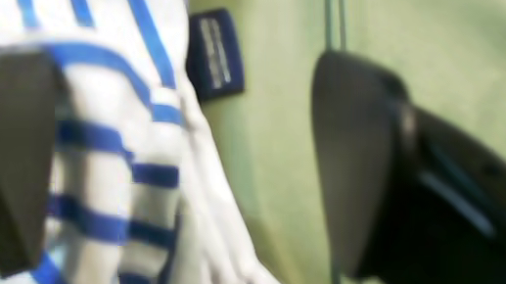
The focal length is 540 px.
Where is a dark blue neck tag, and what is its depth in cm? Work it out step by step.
Position in the image: (214, 54)
Edge pixels: (204, 11), (221, 97)
Apparent size = sqrt((221 - 204)^2 + (97 - 11)^2) = 88 px
Real size: about 3.2 cm
Distance from the camera = focal length * real size / apparent size = 540 * 3.2 / 88 = 19.6 cm
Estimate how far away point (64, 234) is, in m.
0.143
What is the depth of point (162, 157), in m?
0.155
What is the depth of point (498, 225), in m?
0.065
